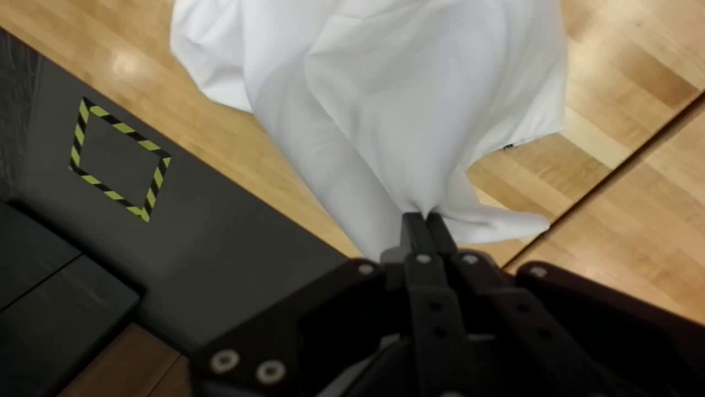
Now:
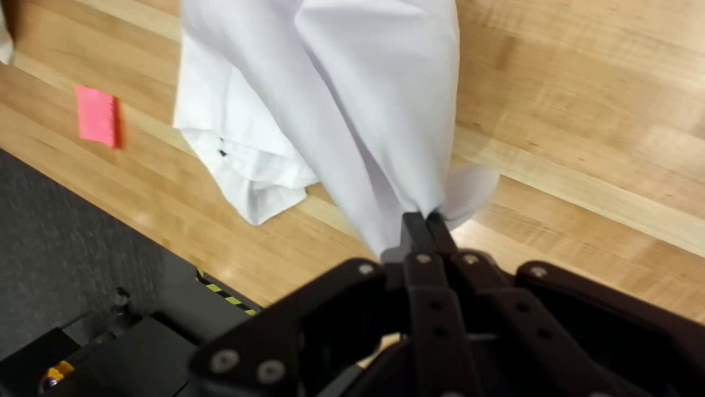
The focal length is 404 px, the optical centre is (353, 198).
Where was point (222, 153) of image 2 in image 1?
out of view
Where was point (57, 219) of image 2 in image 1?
out of view
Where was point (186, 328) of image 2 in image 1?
[52, 221]
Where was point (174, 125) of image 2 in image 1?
out of view
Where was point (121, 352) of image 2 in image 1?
out of view
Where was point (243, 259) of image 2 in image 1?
[173, 105]
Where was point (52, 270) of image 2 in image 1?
out of view
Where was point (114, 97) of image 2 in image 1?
out of view
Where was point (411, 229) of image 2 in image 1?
on the gripper
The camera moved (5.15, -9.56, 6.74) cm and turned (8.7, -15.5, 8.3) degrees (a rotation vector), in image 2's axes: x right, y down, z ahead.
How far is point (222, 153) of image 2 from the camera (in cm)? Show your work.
Same point in image 1: out of view, so can't triangulate
Depth by eye ≈ 47.0 cm
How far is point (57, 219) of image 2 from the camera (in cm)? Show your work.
Same point in image 1: out of view, so can't triangulate
Depth by eye ≈ 236.5 cm
